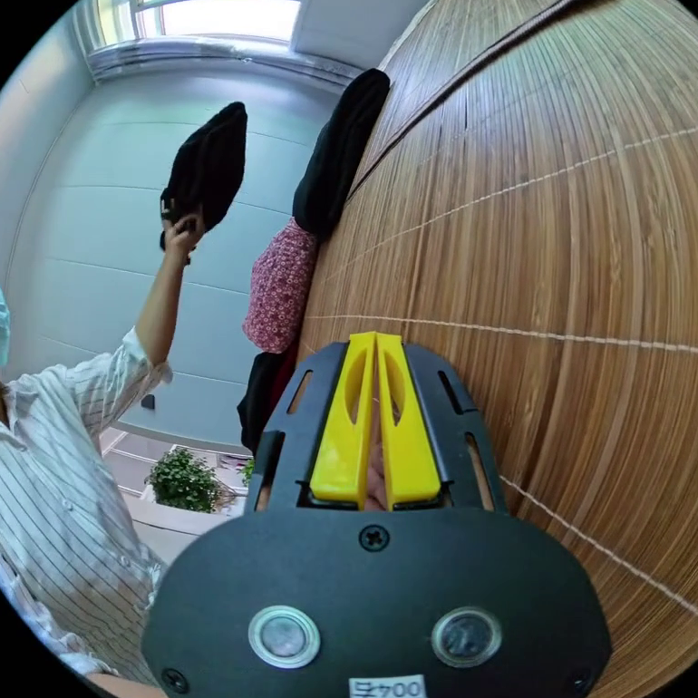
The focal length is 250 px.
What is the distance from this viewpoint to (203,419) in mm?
1858

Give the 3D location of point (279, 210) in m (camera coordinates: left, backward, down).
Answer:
(0.557, -1.779, -1.060)

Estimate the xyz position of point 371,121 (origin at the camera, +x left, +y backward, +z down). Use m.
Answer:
(-0.035, -0.435, -0.511)

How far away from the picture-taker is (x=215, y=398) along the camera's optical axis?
6.119 ft

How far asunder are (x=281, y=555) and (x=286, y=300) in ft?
2.59

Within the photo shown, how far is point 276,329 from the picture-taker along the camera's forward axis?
31.50 inches

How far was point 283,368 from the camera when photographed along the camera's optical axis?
85.2cm

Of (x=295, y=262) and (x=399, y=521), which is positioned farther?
(x=295, y=262)

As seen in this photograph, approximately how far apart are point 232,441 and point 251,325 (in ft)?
5.12

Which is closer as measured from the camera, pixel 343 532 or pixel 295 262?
pixel 343 532

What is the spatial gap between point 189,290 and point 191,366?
57.3 cm

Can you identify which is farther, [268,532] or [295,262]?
[295,262]

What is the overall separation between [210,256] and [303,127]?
1336mm

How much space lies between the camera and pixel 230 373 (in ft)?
6.14

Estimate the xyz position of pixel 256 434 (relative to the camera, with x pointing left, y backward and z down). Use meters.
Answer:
(0.334, -0.848, 0.300)

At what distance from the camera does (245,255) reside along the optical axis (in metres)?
1.77

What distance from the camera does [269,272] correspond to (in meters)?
0.78

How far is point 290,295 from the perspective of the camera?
0.79m

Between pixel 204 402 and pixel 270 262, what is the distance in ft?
5.13

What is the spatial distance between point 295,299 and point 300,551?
2.593 ft

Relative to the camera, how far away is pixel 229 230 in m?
1.71
